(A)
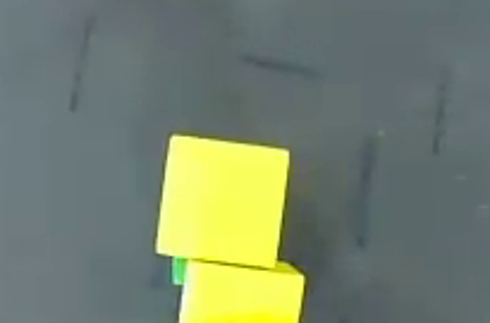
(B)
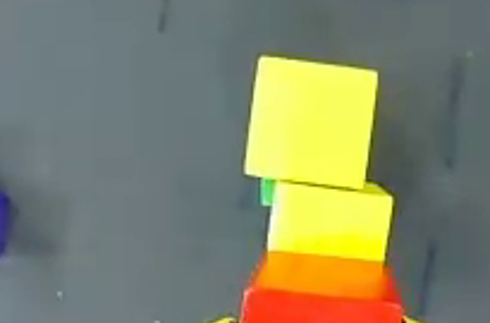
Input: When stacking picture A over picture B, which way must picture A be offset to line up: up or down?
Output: Up.
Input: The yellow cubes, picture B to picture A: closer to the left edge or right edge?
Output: Left edge.
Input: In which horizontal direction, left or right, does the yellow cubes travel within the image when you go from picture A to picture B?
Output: Right.
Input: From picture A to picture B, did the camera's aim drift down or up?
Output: Down.
